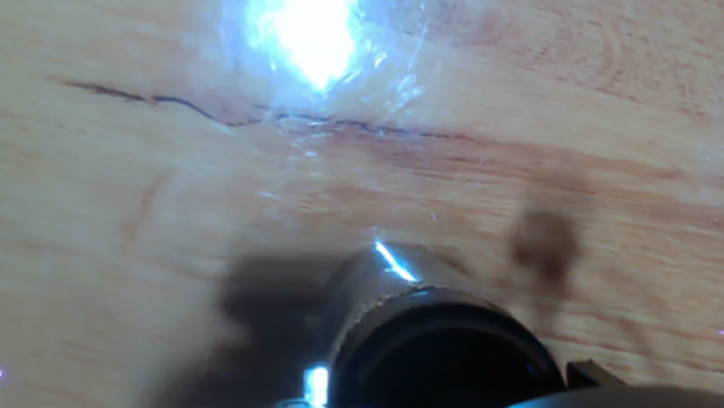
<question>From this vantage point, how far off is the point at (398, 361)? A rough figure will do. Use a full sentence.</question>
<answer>In this image, the depth of the point at (398, 361) is roughly 19 cm.</answer>
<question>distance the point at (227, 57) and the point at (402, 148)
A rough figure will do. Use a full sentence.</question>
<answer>A straight line from the point at (227, 57) to the point at (402, 148) would be 8 cm long.</answer>
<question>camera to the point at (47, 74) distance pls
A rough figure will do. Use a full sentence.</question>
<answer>From the lens, the point at (47, 74) is about 29 cm away.</answer>
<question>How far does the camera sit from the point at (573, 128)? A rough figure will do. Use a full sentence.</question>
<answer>The z-distance from the camera to the point at (573, 128) is 31 cm.</answer>
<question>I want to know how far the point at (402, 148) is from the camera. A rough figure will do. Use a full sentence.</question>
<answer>In camera coordinates, the point at (402, 148) has a depth of 31 cm.</answer>
